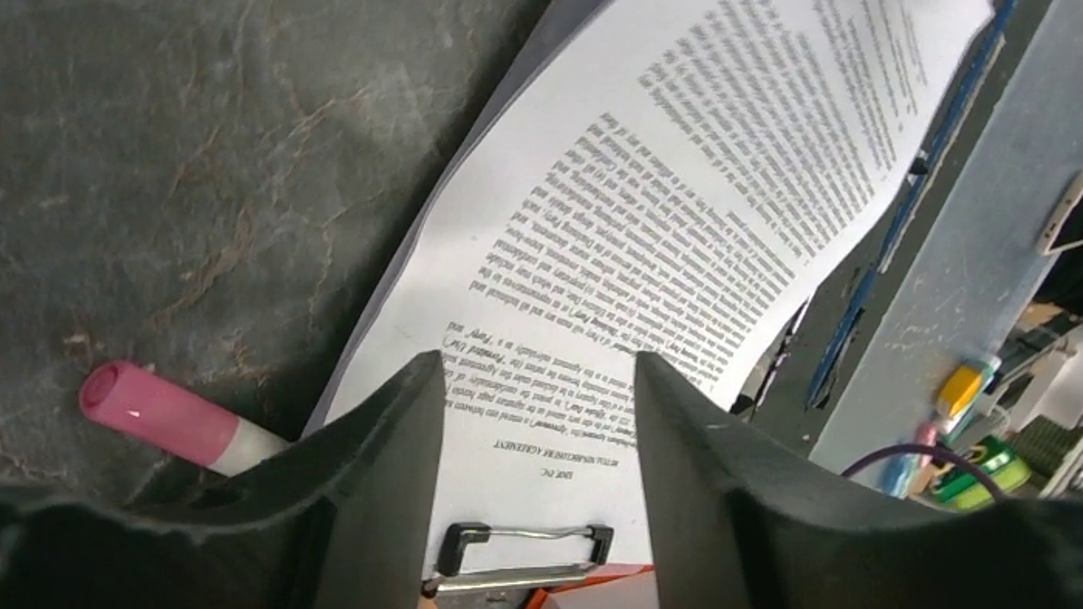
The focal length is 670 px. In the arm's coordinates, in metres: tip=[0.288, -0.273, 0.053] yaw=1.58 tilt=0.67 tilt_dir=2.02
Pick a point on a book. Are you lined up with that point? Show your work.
Book: pixel (675, 173)
Going straight down, the gripper lands at: (450, 281)
Gap right in the picture ≈ 0.077 m
Gap up in the picture ≈ 0.010 m
Picture right, in the arm's axes = (cos(yaw), sin(yaw)) = (cos(1.58), sin(1.58)) = (-0.009, 1.000)
Picture up, in the arm's axes = (-sin(yaw), cos(yaw)) = (-1.000, -0.009)
Move = gap right · picture right + gap up · picture up = 0.077 · (-0.009, 1.000) + 0.010 · (-1.000, -0.009) = (-0.011, 0.077) m
Target = tip + move = (0.288, -0.273) + (-0.011, 0.077) = (0.277, -0.196) m
Distance to move = √((-0.011)² + 0.077²) = 0.078 m
Lined up (within 0.02 m)? 0.078 ≥ 0.02, so no
